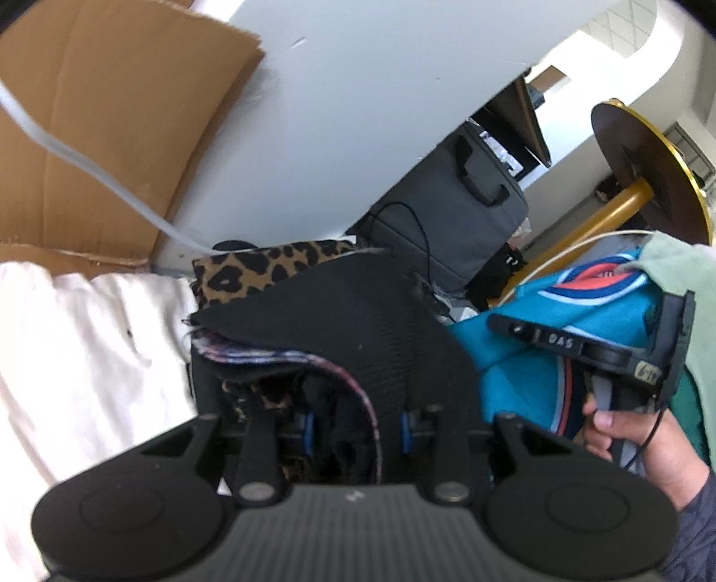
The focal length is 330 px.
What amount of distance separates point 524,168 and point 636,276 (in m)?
0.462

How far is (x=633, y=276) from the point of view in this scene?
9.54 inches

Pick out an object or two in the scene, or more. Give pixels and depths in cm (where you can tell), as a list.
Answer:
- black ribbed knit garment (358, 327)
- white sheet (81, 340): 14.3 cm
- leopard-print cloth (263, 268): 24.2 cm

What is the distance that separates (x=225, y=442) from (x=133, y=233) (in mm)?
218

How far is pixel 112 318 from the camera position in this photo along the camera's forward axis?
0.532 feet

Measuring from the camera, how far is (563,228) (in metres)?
2.139

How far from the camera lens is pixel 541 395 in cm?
29.7

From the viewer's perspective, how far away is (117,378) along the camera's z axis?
0.151 m

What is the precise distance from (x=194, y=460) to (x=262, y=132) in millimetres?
215

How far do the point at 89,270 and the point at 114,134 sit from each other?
0.383 ft

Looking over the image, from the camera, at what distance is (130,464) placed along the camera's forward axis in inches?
2.40

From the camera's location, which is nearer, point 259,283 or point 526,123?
point 259,283

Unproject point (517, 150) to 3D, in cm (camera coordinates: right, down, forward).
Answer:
(34.0, -33.4, 57.2)

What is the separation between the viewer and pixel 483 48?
201 millimetres

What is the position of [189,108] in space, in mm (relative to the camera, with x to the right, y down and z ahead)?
(-103, -127, 160)

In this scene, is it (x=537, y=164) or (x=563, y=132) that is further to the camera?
(x=563, y=132)

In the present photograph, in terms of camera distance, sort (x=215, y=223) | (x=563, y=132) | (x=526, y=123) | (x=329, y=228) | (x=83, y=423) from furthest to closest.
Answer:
(x=563, y=132) → (x=526, y=123) → (x=329, y=228) → (x=215, y=223) → (x=83, y=423)

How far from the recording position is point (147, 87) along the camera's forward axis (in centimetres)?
13.6
